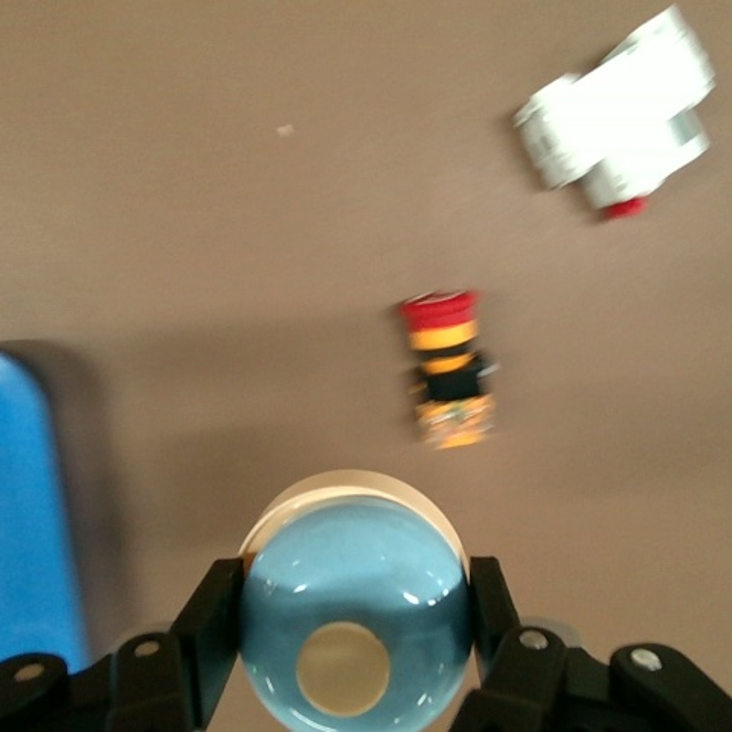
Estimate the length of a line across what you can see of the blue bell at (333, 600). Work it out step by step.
Physical size ≈ 5.4 cm
Opposite edges: (240, 600), (470, 600)
Apparent size = 470 - 240 = 230 px
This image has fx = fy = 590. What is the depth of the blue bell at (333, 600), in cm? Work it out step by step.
Depth = focal length * physical size / apparent size = 590 * 5.4 / 230 = 13.9 cm
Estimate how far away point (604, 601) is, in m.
0.350
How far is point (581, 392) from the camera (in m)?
0.330
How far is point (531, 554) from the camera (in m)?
0.343
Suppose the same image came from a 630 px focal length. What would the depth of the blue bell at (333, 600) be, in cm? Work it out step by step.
Depth = focal length * physical size / apparent size = 630 * 5.4 / 230 = 14.8 cm
